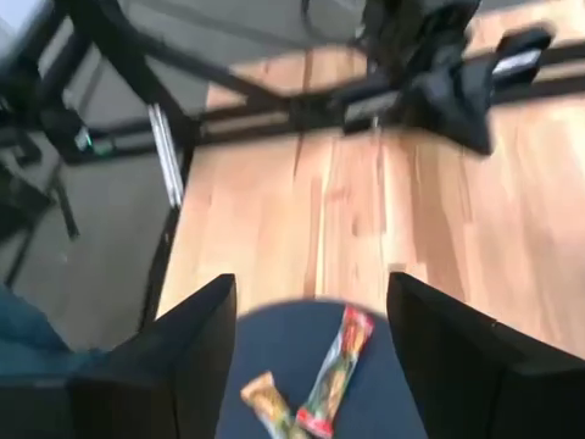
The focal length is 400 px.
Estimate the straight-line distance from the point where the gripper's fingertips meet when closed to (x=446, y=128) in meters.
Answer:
0.270

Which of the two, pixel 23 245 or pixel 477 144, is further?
pixel 23 245

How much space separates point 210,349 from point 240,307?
1.459 ft

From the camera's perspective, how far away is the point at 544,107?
520mm

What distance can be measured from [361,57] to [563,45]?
276mm

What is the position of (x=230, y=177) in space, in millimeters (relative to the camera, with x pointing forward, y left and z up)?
(620, 98, 66)

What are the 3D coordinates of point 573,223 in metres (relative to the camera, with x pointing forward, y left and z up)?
(0.445, -0.306, -0.005)

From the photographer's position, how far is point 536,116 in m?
0.517

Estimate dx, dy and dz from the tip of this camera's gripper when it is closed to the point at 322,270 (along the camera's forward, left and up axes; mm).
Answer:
(393, -32, -45)

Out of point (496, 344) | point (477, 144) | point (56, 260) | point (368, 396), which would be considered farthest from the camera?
point (56, 260)

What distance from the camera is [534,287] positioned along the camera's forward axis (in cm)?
42.6

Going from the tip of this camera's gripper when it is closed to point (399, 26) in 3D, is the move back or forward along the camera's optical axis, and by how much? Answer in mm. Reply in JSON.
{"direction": "forward", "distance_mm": 249}

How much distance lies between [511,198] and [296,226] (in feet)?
0.862

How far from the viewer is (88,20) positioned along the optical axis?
454 mm

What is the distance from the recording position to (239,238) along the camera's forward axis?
56.0 centimetres

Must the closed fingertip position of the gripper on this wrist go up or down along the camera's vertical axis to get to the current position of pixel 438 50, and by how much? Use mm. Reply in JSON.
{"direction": "up", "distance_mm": 161}

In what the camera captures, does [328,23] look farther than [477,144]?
Yes

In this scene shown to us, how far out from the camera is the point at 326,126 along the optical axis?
1.992ft

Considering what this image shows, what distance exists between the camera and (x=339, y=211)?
53.5 centimetres

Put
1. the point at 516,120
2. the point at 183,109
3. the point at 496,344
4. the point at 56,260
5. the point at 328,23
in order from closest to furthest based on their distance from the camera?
1. the point at 496,344
2. the point at 516,120
3. the point at 183,109
4. the point at 328,23
5. the point at 56,260

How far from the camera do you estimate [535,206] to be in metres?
0.465

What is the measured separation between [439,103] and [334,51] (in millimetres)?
414

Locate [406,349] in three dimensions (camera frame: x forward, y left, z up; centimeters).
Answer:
(9.3, -2.6, -3.0)

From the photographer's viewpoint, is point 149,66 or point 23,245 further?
point 23,245

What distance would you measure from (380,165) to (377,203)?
0.195 ft

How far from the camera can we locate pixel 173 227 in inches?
23.78

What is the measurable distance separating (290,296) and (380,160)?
0.225 meters
